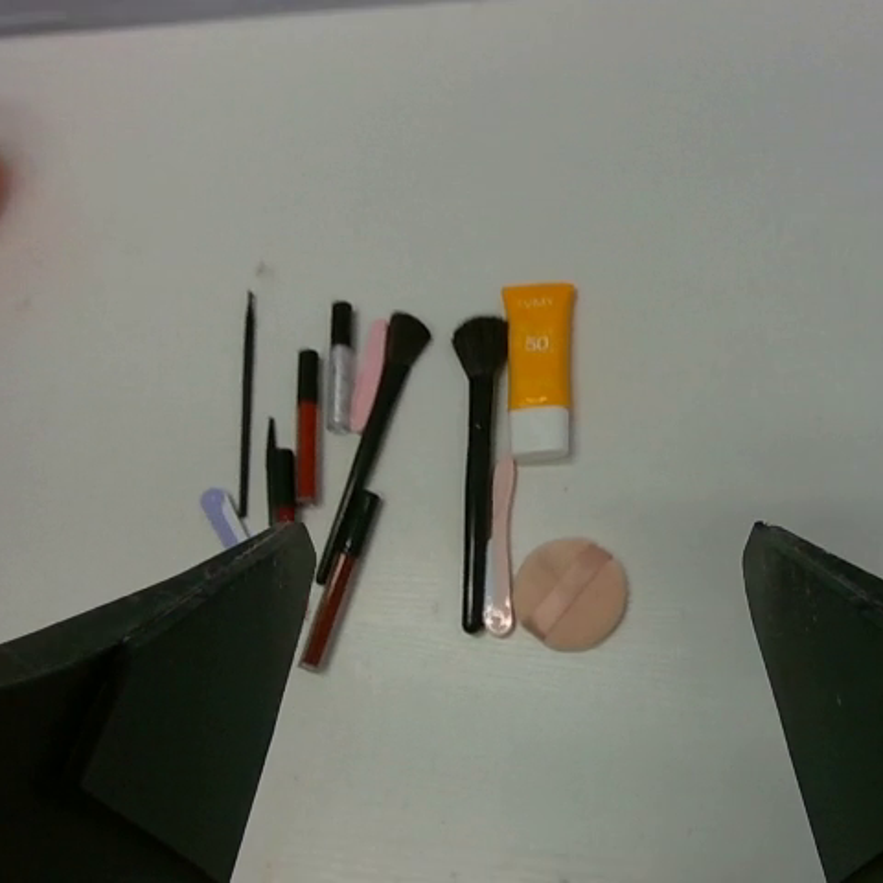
Plotting raw top-origin pixel (x, y) centers on a standard y-up chart, which point sits nearer the chart's bottom, the red tube at (x=304, y=427) or the pink round compact?
The red tube.

Treating the picture as a map oriented with north at the top, which is further south: the pink round compact or the orange-and-white tube at (x=538, y=368)?
The pink round compact.

If I put my fingers on the left side of the pink round compact, from the camera's view, are they between the pink round compact and the red tube at (x=304, y=427)?
Yes.

Dragging a cursor across the photo from the right edge to the left edge, which would it pass first, the orange-and-white tube at (x=538, y=368) or the red tube at (x=304, y=427)?
The orange-and-white tube.

